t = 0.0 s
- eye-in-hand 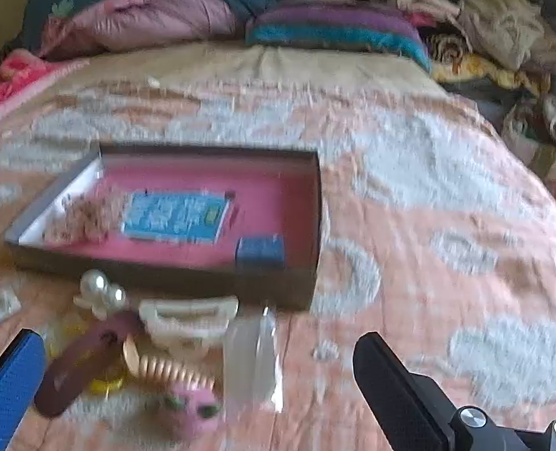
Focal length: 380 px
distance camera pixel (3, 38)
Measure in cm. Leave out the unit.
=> 204.0
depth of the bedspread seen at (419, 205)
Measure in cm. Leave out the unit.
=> 43.8
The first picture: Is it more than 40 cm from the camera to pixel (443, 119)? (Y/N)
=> Y
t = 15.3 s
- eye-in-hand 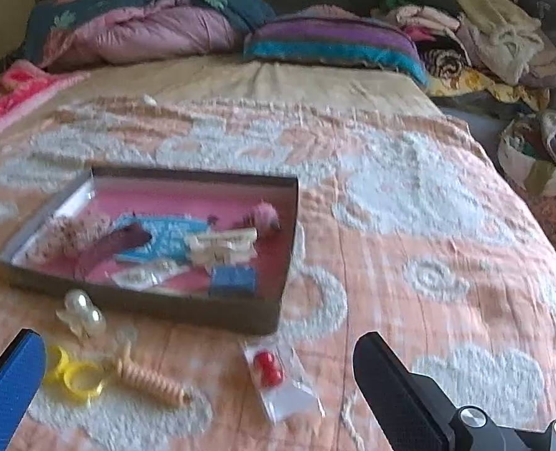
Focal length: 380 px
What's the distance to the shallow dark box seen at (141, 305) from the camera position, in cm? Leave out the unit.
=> 31.8
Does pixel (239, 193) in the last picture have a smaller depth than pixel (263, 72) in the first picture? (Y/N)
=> Y
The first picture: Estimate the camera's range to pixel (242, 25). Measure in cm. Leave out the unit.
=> 129.0
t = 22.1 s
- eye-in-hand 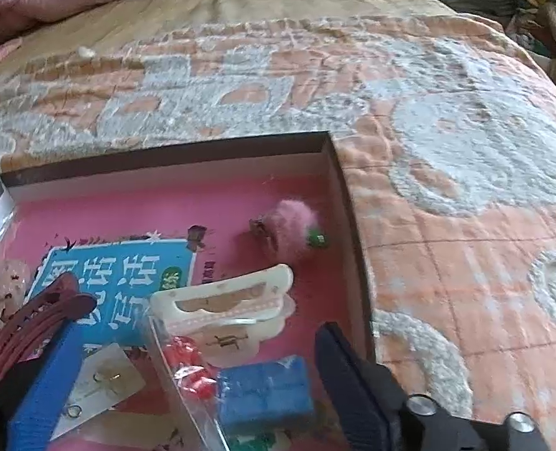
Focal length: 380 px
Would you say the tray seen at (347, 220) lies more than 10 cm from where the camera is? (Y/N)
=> Y
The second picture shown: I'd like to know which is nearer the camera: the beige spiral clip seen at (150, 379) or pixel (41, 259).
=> beige spiral clip seen at (150, 379)
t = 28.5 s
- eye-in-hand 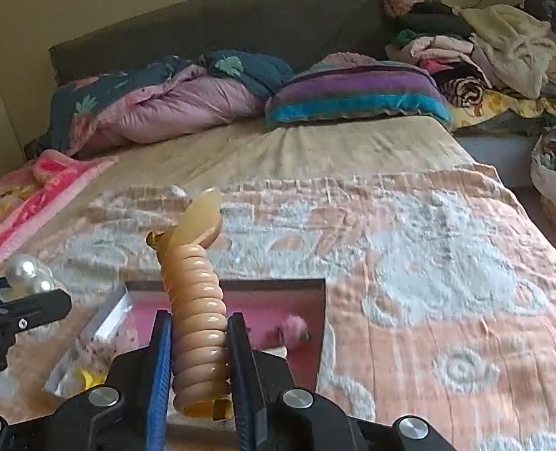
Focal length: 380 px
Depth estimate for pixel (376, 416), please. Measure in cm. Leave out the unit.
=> 32.9
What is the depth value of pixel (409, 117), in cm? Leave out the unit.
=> 116.6
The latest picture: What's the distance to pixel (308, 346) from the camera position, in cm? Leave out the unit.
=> 42.5
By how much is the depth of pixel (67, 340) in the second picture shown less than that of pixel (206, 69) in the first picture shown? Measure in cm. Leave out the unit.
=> 66.6
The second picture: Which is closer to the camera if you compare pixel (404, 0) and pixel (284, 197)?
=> pixel (284, 197)
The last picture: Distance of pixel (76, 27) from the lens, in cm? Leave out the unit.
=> 207.4
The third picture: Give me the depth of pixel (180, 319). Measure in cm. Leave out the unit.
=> 18.2
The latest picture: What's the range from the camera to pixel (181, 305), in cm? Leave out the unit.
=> 11.5
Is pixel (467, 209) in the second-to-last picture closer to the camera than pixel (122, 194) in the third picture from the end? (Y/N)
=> Y
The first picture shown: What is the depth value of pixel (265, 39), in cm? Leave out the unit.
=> 117.2
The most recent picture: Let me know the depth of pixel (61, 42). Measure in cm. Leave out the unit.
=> 212.6
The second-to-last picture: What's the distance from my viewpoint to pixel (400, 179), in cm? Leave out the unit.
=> 28.4
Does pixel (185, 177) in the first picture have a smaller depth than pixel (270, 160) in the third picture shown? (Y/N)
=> N
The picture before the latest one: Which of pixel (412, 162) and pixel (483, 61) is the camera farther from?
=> pixel (483, 61)
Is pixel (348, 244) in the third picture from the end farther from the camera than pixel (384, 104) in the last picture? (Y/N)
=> N
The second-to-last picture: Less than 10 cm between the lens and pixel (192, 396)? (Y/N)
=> N
